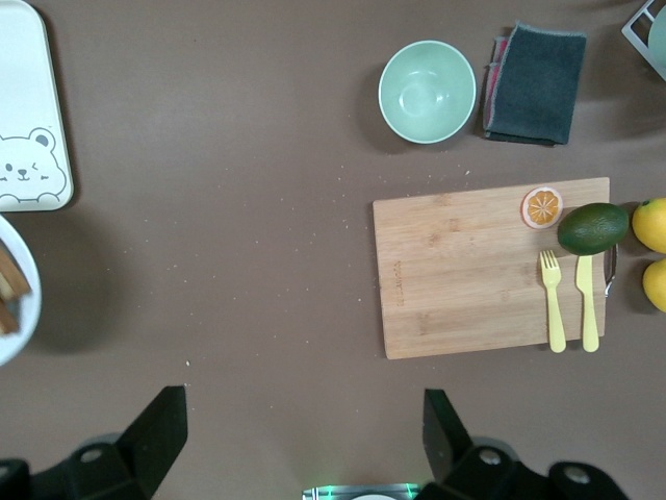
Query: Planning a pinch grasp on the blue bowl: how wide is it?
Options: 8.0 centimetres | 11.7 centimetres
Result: 11.7 centimetres
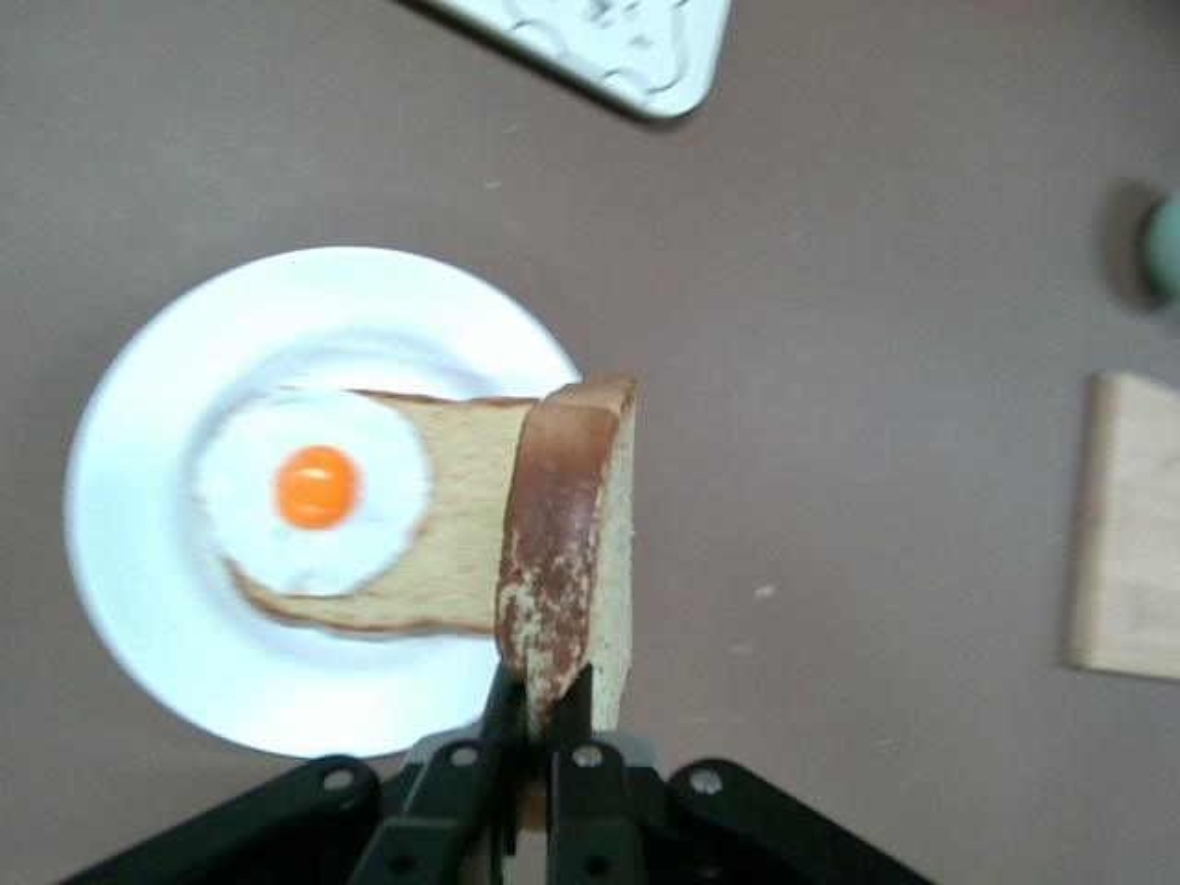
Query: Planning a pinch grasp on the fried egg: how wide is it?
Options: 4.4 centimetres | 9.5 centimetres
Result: 9.5 centimetres
